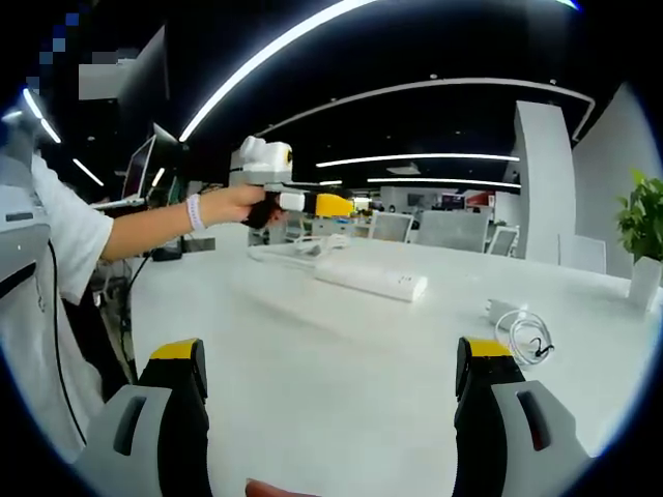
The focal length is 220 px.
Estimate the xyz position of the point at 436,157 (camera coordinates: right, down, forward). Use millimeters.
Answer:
(2472, -2102, 4395)

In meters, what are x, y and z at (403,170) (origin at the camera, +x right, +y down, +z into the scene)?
(1.790, -1.912, 4.969)

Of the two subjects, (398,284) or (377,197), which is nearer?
(398,284)

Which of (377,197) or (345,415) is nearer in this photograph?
(345,415)

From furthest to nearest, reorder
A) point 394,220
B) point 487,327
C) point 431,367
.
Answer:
point 394,220 > point 487,327 > point 431,367

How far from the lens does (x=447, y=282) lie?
429 mm

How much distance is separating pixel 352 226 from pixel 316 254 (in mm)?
2321

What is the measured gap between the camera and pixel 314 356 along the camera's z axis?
0.187 metres

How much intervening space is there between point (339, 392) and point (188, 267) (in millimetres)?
465

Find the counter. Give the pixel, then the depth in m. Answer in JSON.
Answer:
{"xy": [341, 352], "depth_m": 0.196}

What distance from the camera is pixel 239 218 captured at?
1.082 ft

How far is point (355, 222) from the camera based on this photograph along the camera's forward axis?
314.0 cm

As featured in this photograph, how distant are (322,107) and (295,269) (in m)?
3.447

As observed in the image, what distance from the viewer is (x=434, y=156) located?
428.6 cm

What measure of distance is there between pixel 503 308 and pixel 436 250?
75.1cm

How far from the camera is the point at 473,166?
419.1 centimetres

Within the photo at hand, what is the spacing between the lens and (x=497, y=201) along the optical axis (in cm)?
407.0

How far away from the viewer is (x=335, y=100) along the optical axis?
9.296 feet
